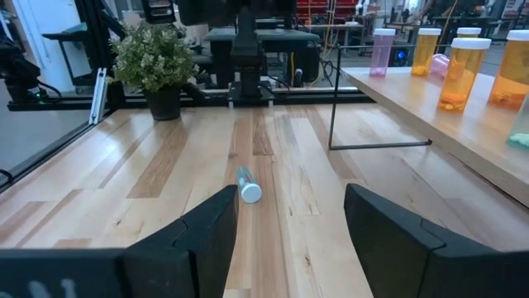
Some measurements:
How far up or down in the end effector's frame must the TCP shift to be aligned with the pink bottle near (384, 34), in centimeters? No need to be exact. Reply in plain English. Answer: The TCP, moving up or down in the end effector's frame to center on the pink bottle near (384, 34), needs to go 8 centimeters up.
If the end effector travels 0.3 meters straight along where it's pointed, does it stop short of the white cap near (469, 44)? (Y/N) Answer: N
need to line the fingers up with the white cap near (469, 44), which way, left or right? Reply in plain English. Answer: To bring the tool in line with the white cap near (469, 44), nudge it right.
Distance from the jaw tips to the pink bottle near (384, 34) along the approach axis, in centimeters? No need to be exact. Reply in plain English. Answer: The along-axis distance from the fingertips to the pink bottle near (384, 34) works out to 29 centimeters.
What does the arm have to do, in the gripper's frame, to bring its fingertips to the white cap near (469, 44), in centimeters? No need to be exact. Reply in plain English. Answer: The hand-frame displacement from the fingertips to the white cap near (469, 44) is 16 centimeters to the right, 6 centimeters up and 15 centimeters forward.
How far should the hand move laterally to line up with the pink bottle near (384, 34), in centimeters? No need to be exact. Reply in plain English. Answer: The arm's lateral step to align the jaws with the pink bottle near (384, 34) is 15 centimeters to the right.
